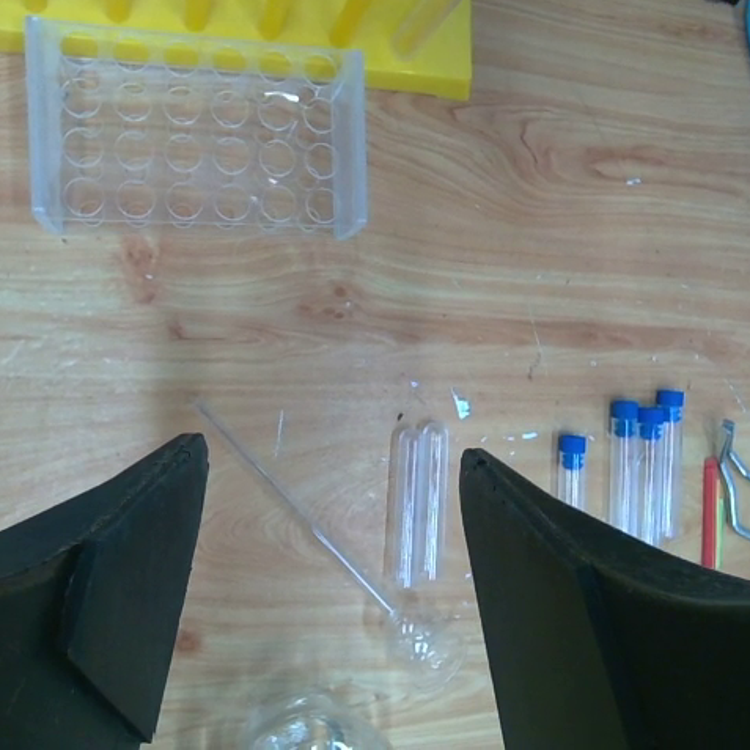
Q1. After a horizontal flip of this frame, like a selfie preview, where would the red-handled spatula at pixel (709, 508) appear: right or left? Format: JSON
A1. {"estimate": "left"}

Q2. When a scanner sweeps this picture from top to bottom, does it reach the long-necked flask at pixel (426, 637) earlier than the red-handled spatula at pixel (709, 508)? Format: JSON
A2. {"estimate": "no"}

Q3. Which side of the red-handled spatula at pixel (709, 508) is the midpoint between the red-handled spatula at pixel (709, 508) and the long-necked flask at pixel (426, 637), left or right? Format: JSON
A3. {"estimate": "left"}

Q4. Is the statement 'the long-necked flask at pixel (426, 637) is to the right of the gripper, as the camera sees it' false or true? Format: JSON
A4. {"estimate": "true"}

